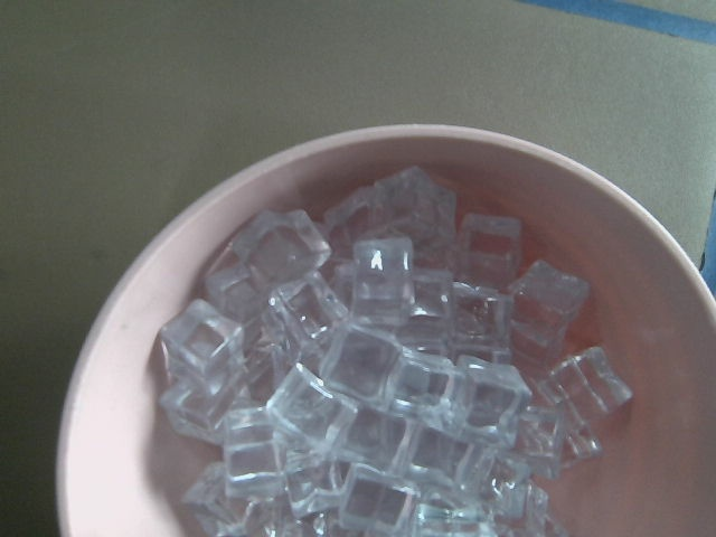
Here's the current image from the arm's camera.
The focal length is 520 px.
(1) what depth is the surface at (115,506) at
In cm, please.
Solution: 16.3 centimetres
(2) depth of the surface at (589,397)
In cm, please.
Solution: 20.1 centimetres
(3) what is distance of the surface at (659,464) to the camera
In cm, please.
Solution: 18.4 centimetres
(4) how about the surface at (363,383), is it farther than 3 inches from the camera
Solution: Yes
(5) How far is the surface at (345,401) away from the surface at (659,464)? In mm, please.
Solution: 115 millimetres
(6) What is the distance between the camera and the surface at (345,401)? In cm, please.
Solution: 17.9 centimetres
